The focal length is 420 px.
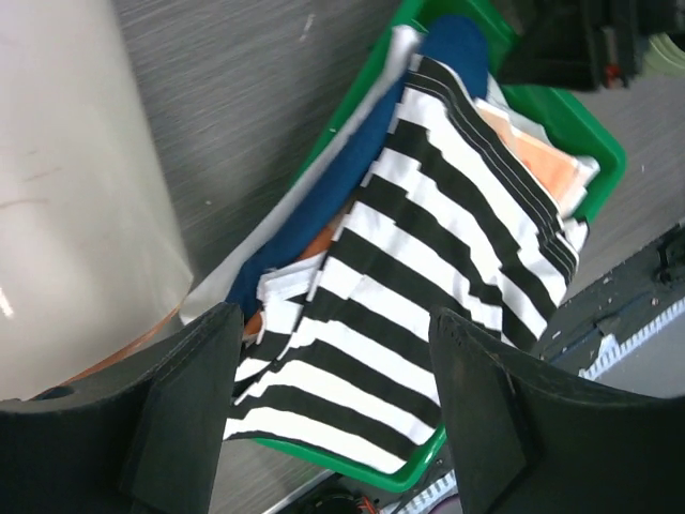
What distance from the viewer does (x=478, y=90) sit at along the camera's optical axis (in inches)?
10.97

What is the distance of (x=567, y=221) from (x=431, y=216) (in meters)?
0.15

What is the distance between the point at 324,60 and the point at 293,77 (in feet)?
0.10

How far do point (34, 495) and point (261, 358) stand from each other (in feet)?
0.62

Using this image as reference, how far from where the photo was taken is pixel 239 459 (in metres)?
0.39

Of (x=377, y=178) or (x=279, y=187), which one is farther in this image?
(x=279, y=187)

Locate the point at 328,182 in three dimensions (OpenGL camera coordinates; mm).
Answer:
(-9, 45, -249)

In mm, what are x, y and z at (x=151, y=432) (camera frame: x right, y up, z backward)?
(-34, -31, -74)

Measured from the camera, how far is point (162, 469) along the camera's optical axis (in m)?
0.08

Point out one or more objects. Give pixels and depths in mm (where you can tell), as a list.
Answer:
- striped shirt (450, 236): 288 mm
- container (76, 193)

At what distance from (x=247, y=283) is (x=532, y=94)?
27.8 centimetres

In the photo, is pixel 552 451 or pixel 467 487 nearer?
pixel 552 451

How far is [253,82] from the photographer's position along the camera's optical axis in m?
0.33

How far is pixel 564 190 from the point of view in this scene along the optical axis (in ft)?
1.09

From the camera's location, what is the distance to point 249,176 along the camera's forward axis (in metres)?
0.34

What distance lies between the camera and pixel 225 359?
12.1 centimetres

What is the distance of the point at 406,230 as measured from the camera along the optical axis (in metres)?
0.27

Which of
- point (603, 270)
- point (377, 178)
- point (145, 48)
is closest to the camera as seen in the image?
point (377, 178)
